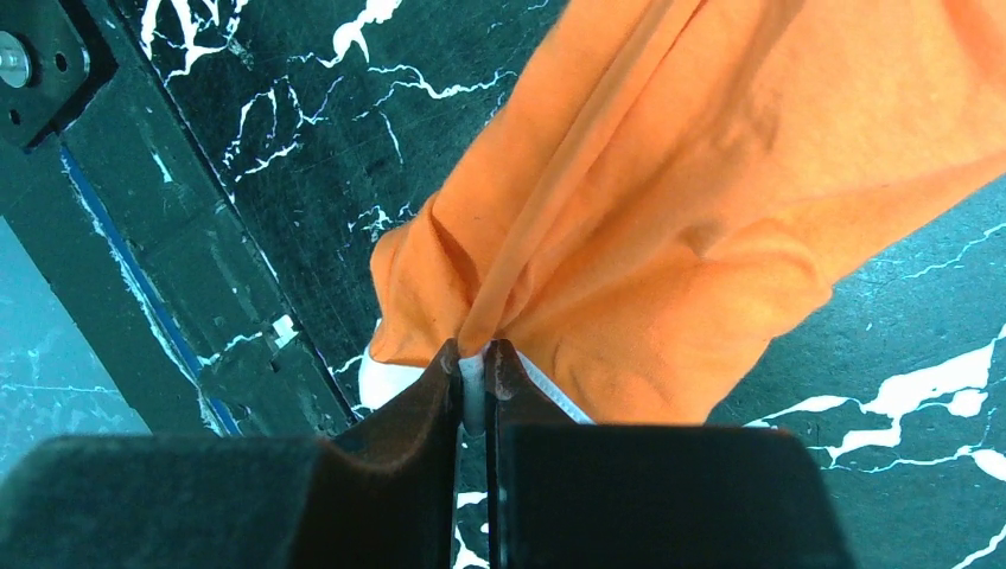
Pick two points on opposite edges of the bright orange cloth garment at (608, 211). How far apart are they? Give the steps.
Actual span ≈ 12.7 cm
Edge pixels: (421, 211), (943, 211)
Apparent span = 943 - 421 = 522 px
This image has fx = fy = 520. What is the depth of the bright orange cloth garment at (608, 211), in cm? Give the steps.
Distance from the camera = focal length * actual span / apparent span = 520 * 12.7 / 522 = 12.7 cm
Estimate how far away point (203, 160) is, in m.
0.190
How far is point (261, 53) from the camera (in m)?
0.167
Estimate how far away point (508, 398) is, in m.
0.095
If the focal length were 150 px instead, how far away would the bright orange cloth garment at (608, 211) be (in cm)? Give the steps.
Distance from the camera = focal length * actual span / apparent span = 150 * 12.7 / 522 = 3.6 cm
